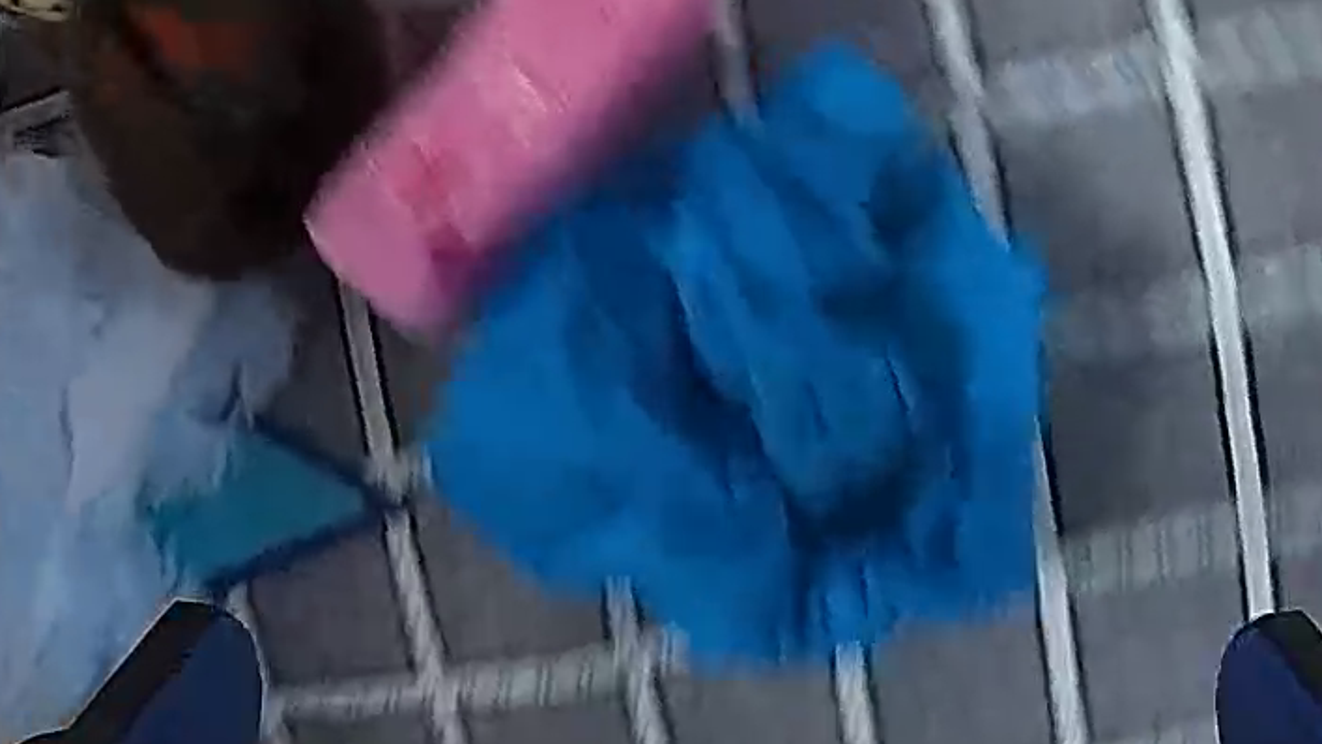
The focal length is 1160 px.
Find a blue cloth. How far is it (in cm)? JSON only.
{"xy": [745, 386], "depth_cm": 16.3}
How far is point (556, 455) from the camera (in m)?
0.155
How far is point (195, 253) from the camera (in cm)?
16.8
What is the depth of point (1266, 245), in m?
0.195
